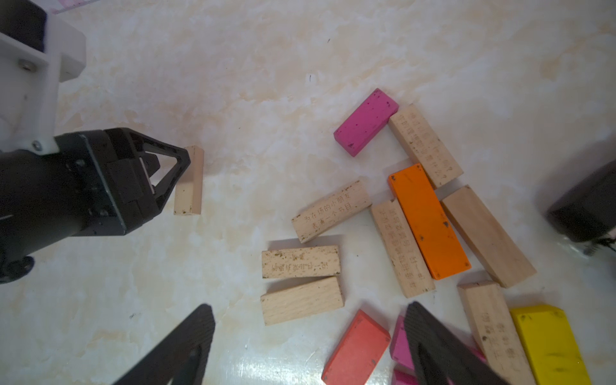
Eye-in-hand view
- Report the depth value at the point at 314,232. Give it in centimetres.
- 20.4 centimetres.
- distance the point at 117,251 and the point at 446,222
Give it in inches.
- 14.5 inches.
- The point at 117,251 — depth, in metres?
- 0.272 metres.
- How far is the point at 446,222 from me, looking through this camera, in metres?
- 0.180 metres.
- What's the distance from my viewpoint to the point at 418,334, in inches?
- 3.3 inches.
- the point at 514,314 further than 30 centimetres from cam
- Nope.
